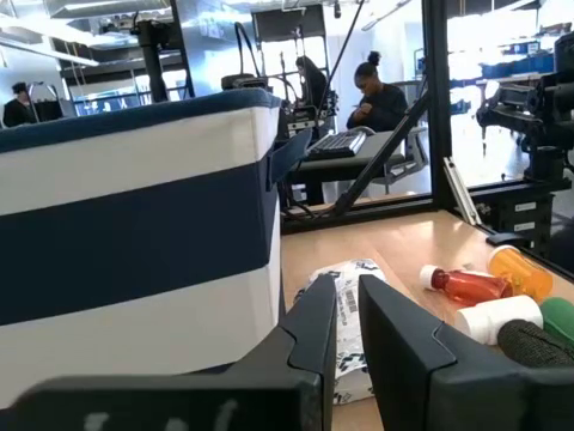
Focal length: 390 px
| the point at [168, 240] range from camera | 9 inches |
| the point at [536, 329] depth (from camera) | 13 inches |
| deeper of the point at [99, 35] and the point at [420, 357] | the point at [99, 35] |
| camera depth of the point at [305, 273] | 23 inches |
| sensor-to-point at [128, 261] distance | 9 inches |
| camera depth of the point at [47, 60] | 161 inches |
